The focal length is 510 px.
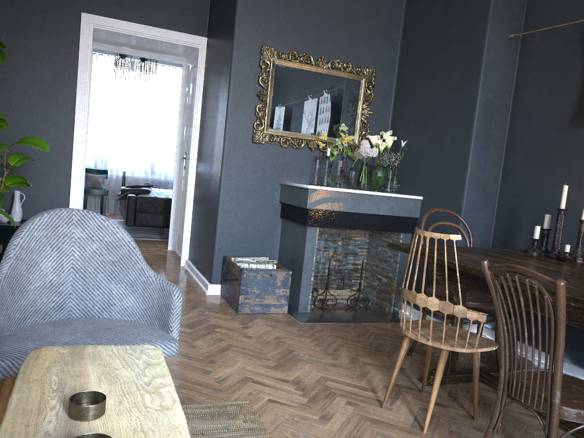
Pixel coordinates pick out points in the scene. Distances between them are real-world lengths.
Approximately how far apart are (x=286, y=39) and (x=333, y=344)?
246cm

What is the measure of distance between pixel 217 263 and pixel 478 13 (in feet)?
8.86

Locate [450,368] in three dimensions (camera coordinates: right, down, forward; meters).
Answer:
(0.86, 0.76, 2.73)

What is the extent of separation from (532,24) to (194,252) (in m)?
3.38

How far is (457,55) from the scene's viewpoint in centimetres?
375

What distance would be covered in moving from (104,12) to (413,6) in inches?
109

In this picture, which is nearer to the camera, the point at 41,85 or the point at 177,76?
the point at 41,85

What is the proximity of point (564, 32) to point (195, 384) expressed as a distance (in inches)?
122

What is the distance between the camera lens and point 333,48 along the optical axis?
4.25m

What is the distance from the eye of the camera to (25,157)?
12.2ft

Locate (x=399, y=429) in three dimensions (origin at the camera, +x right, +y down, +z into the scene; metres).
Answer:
(0.46, 0.86, 2.15)

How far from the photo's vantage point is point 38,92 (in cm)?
451

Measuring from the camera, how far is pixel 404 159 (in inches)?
170

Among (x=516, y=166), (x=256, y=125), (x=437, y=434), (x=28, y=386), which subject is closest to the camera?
(x=28, y=386)

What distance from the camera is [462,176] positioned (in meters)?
3.62

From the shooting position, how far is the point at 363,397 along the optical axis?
8.01ft

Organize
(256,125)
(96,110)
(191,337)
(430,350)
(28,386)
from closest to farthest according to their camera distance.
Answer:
(28,386) < (430,350) < (191,337) < (256,125) < (96,110)

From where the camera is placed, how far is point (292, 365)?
2758 mm

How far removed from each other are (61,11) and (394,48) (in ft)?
9.75

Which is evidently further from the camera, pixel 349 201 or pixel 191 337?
pixel 349 201

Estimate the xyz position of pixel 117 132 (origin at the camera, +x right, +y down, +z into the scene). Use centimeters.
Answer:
(-313, -170, 905)

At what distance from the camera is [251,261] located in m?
3.92
